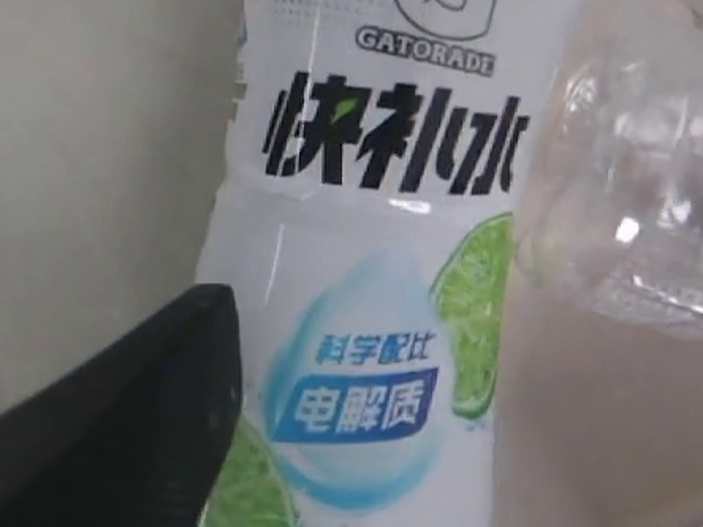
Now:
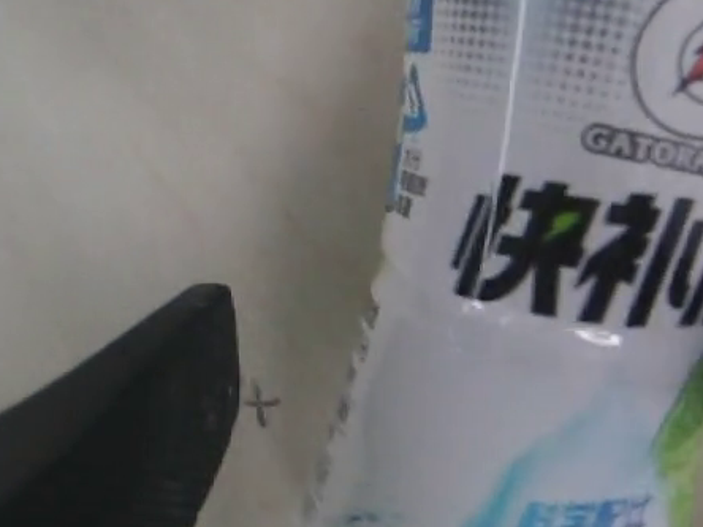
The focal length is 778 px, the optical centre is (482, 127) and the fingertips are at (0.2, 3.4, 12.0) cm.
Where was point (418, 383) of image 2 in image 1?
[241, 251]
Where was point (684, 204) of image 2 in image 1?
[443, 93]
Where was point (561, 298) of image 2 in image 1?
[345, 169]
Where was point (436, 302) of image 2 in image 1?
[251, 182]
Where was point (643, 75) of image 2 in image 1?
out of view
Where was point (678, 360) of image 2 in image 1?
[450, 222]
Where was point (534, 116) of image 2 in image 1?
[318, 21]
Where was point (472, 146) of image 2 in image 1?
[276, 51]
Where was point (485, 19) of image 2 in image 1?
out of view
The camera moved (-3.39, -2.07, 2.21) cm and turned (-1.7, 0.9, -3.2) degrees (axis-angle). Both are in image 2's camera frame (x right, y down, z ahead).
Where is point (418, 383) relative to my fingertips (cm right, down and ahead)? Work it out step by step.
In image 1: (241, 251)
Lens distortion: small
With the camera's turn undone = (241, 251) rotated by (1.7, -0.9, 3.2) degrees = (223, 214)
Parallax in x = 223 - 418 = -195 px
Pixels from centre = 223 - 482 = -259 px
Depth = (focal length × move right - pixels from centre × move ahead) / parallax = (778 × (-3.39) - (-259) × 2.21) / (-195) = (-2637.42 - (-572.39)) / (-195) = -2065.03 / (-195) = 10.6 cm
Right of the camera = (x - centre x) × depth / focal length = (418 - 482) × 10.6 / 778 = -0.9 cm
Down from the camera = (y - centre y) × depth / focal length = (383 - 127) × 10.6 / 778 = 3.5 cm
From the fingertips = (right, down, depth) - fingertips = (-0.9, 3.5, 10.6) - (0.2, 3.4, 12.0) = (-1.1, 0.1, -1.4) cm
Would the fingertips close on that exact spot? yes
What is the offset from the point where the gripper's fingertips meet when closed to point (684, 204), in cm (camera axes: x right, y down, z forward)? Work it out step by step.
In image 1: (443, 93)
Lens distortion: small
With the camera's turn undone = (443, 93) rotated by (1.7, -0.9, 3.2) degrees = (433, 67)
Parallax in x = 433 - 684 = -251 px
Pixels from centre = 433 - 482 = -49 px
Depth = (focal length × move right - pixels from centre × move ahead) / parallax = (778 × (-3.39) - (-49) × 2.21) / (-251) = (-2637.42 - (-108.29)) / (-251) = -2529.13 / (-251) = 10.1 cm
Right of the camera = (x - centre x) × depth / focal length = (684 - 482) × 10.1 / 778 = 2.6 cm
Down from the camera = (y - centre y) × depth / focal length = (204 - 127) × 10.1 / 778 = 1.0 cm
From the fingertips = (right, down, depth) - fingertips = (2.6, 1.0, 10.1) - (0.2, 3.4, 12.0) = (2.4, -2.4, -1.9) cm
Would the fingertips close on that exact spot? no
